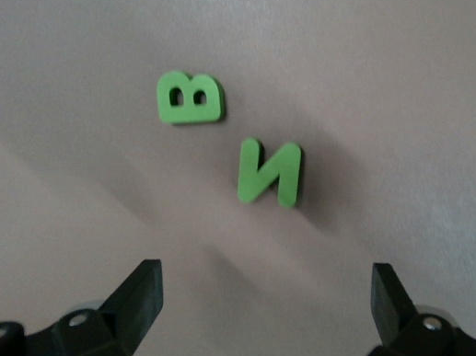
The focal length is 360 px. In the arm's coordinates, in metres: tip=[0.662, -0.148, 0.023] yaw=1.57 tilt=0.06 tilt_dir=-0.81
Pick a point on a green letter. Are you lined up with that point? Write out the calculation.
Green letter: pixel (255, 178)
Going straight down, the gripper lands at: (273, 254)
Gap right in the picture ≈ -0.007 m
Gap up in the picture ≈ 0.044 m
Picture right, in the arm's axes = (cos(yaw), sin(yaw)) = (cos(1.57), sin(1.57)) = (0.001, 1.000)
Picture up, in the arm's axes = (-sin(yaw), cos(yaw)) = (-1.000, 0.001)
Move = gap right × picture right + gap up × picture up = -0.007 × (0.001, 1.000) + 0.044 × (-1.000, 0.001) = (-0.044, -0.007) m
Goal = tip + move = (0.662, -0.148) + (-0.044, -0.007) = (0.618, -0.155) m
Length of the move = √((-0.044)² + (-0.007)²) = 0.045 m
Lined up (within 0.02 m)? 0.045 ≥ 0.02, so no
